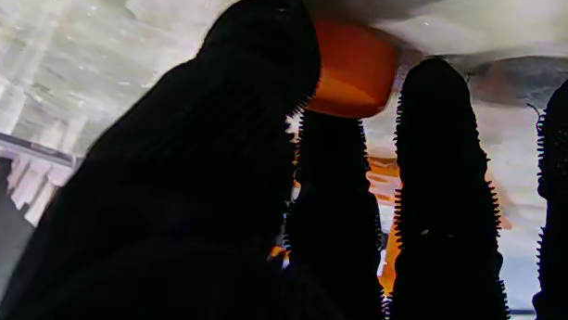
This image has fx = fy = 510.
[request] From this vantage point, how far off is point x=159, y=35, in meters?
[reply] 0.16 meters.
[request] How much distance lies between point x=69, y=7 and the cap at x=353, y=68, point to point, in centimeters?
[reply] 10 centimeters.
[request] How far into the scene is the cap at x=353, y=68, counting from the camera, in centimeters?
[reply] 11 centimeters.
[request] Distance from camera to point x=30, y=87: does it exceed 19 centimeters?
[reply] Yes.
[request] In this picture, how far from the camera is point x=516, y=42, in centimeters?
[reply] 10 centimeters.
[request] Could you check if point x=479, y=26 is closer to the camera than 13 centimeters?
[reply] Yes.
